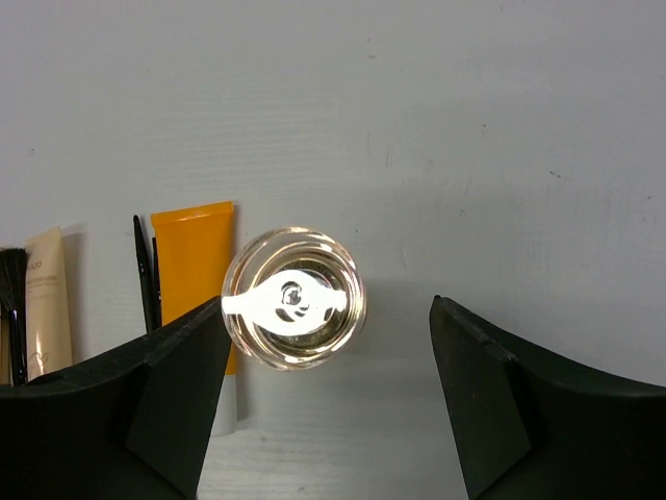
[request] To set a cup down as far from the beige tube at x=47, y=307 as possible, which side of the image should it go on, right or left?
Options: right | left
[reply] right
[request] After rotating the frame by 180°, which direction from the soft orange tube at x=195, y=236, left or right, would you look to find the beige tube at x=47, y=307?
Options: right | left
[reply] right
